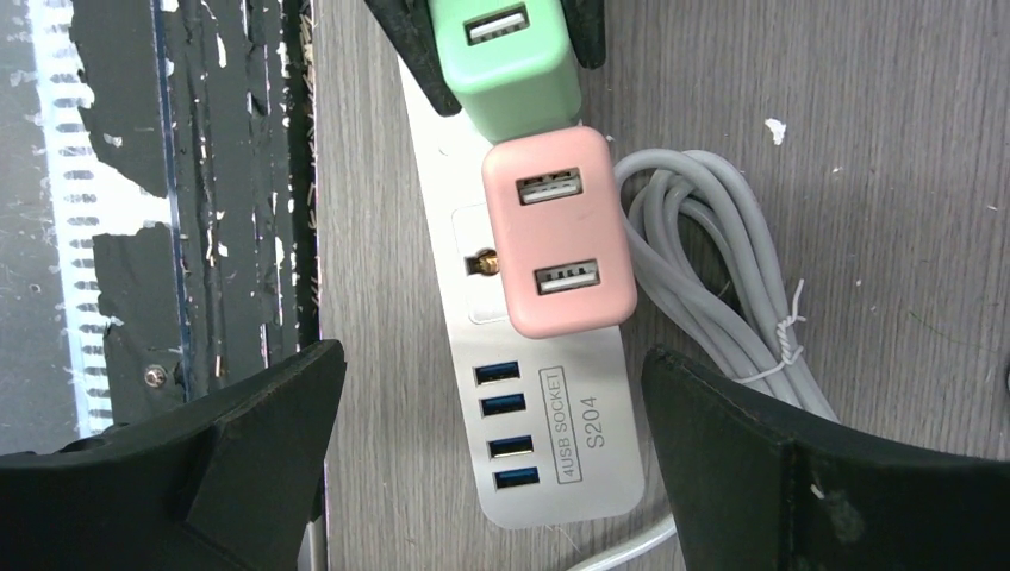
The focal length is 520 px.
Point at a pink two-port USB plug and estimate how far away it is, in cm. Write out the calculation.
Location: (555, 213)
Edges: (541, 134), (578, 330)
Size in the image = sqrt((578 - 541)^2 + (330 - 134)^2) = 199 px
True size: about 3.9 cm
Depth = focal length * true size / size in the image = 520 * 3.9 / 199 = 10.2 cm
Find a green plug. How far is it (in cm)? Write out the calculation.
Location: (506, 56)
Edges: (444, 76), (571, 47)
Size in the image = sqrt((571 - 444)^2 + (76 - 47)^2) = 130 px
True size: about 2.5 cm
Depth = focal length * true size / size in the image = 520 * 2.5 / 130 = 10.0 cm
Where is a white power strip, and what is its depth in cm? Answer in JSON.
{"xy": [555, 457], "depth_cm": 14.7}
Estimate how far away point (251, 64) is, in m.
0.23
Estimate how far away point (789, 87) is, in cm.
19.4
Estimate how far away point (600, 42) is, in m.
0.11
